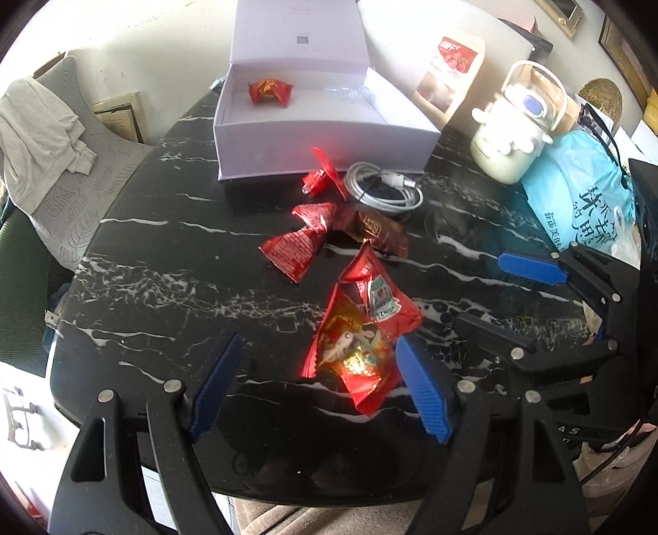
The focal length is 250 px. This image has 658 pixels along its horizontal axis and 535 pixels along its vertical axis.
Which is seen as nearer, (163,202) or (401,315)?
(401,315)

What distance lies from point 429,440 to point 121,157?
0.97 m

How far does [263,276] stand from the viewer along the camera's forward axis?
17.5 centimetres

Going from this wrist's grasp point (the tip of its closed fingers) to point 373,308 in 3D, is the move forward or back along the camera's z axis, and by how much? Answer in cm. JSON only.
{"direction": "forward", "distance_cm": 3.7}

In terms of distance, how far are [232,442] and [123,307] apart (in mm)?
124

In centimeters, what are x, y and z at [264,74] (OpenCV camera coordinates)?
(-8.6, -29.0, 29.9)

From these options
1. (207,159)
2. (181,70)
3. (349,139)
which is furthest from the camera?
(181,70)

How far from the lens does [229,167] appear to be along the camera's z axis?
208 millimetres

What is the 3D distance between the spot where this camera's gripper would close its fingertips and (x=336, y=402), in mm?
52

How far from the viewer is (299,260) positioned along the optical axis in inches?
6.96

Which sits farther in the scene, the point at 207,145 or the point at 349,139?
the point at 207,145

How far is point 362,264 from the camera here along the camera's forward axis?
0.559 feet

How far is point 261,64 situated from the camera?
0.28 m

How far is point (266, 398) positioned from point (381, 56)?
0.51m

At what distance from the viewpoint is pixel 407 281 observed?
0.19m

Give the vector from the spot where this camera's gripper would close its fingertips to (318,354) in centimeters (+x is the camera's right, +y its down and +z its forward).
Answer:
(-0.1, 1.2, -0.5)

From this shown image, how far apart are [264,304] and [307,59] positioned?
363mm

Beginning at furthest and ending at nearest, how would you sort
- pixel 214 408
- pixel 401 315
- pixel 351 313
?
1. pixel 401 315
2. pixel 351 313
3. pixel 214 408

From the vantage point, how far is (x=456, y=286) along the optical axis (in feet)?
0.63

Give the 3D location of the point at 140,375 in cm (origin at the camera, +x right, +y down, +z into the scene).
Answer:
(-12.1, 7.5, 12.6)

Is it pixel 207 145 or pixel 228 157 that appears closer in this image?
pixel 228 157

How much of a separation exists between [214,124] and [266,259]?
0.395 ft

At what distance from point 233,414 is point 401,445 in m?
0.11

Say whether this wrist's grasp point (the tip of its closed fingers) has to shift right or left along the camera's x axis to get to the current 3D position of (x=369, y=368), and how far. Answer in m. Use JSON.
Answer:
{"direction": "right", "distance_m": 0.027}

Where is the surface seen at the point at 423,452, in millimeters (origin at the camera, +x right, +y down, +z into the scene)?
(70, 127, 124)

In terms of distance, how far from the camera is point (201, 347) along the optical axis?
5.67 inches

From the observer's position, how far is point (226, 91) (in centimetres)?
23.6
